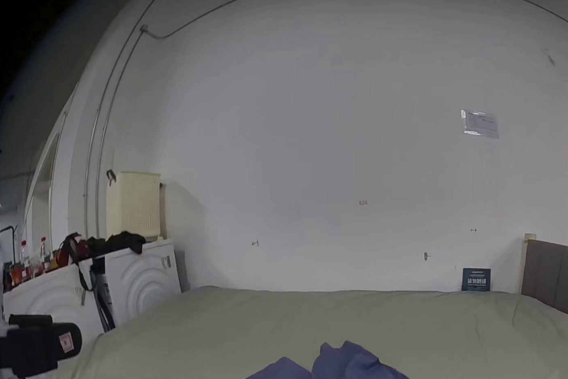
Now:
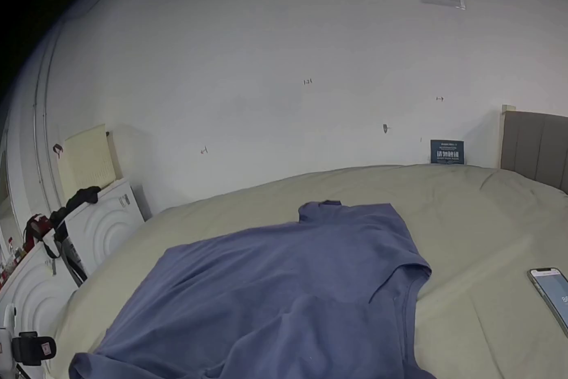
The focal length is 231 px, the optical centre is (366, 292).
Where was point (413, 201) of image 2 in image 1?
[464, 342]
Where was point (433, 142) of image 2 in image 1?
[465, 270]
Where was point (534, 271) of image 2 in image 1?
out of view
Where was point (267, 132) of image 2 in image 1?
[319, 242]
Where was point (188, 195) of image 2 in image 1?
[230, 280]
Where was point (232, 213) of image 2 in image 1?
[293, 325]
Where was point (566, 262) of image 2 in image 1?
out of view
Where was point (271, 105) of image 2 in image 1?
[327, 217]
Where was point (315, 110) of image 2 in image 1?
[366, 231]
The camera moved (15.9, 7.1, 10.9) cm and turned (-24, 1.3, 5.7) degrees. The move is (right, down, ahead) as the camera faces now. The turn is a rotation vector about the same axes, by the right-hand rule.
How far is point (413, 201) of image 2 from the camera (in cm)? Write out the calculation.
Same point in image 1: (464, 342)
Lens distortion: too large to triangulate
Depth ≈ 54.1 cm
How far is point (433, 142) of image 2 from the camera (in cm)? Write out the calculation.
Same point in image 1: (465, 270)
Lens distortion: too large to triangulate
Depth ≈ 95.5 cm
